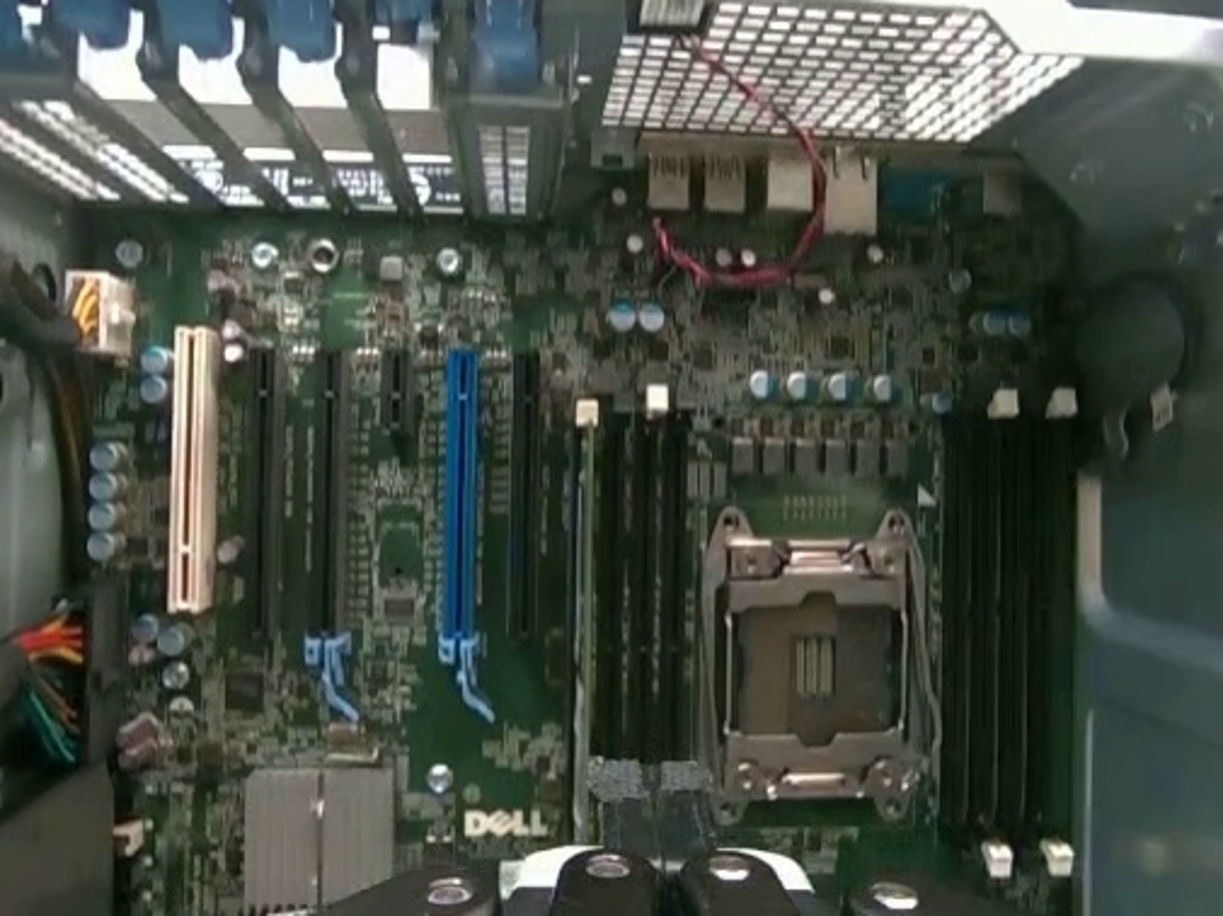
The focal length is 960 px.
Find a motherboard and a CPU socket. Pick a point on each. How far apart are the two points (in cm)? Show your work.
Motherboard: at (531, 522), depth ~ 30.4 cm
CPU socket: at (805, 616), depth ~ 31.4 cm
Gap in the image plane ~ 9.5 cm
Depth gap = 31.4 - 30.4 = 1.0 cm
Straight-line distance = sqrt(gap in the image plane**2 + depth gap**2) = sqrt(9.5**2 + 1.0**2) = 9.6 cm
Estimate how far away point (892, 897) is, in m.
0.099
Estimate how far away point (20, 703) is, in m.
0.257
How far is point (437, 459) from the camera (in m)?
0.309
